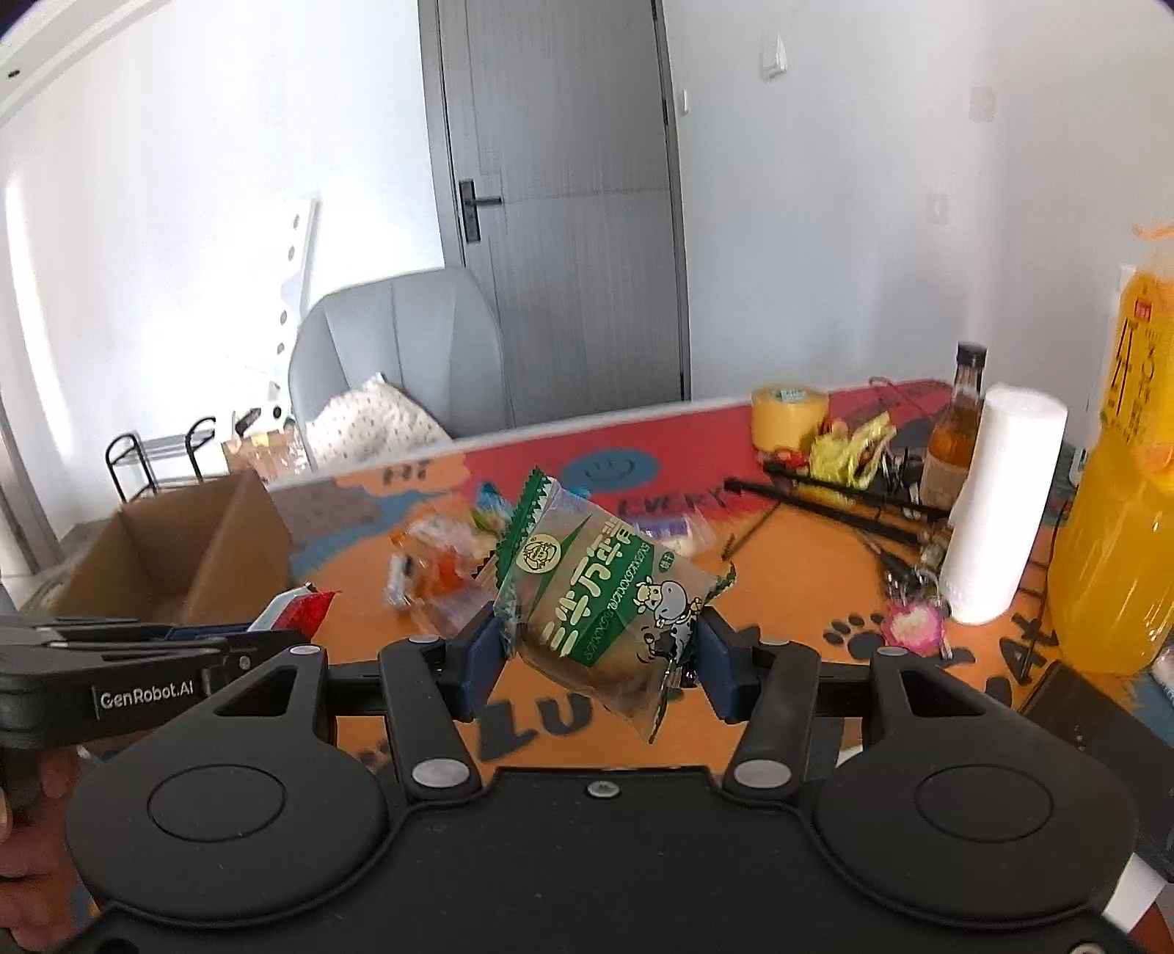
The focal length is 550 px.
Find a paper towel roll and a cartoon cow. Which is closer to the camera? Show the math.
Paper towel roll: at (1006, 500), depth ≈ 25.3 cm
Cartoon cow: at (668, 605), depth ≈ 12.6 cm
Compare the depths: 12.6 < 25.3
Closer: cartoon cow
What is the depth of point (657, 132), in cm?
171.7
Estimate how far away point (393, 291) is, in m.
1.09
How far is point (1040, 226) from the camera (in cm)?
47.7
